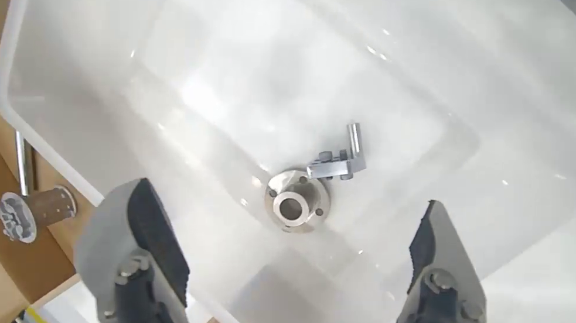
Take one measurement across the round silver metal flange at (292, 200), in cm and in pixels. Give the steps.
Real span: about 5.4 cm
Edges: (264, 200), (329, 200)
Span in the image = 329 - 264 = 65 px
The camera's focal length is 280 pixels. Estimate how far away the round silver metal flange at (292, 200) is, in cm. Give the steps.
Distance = focal length * real span / span in the image = 280 * 5.4 / 65 = 23.3 cm
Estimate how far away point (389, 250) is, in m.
0.230
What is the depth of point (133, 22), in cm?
23.4
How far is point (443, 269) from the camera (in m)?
0.086
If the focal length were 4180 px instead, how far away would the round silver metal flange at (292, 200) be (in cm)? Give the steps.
Distance = focal length * real span / span in the image = 4180 * 5.4 / 65 = 347.3 cm
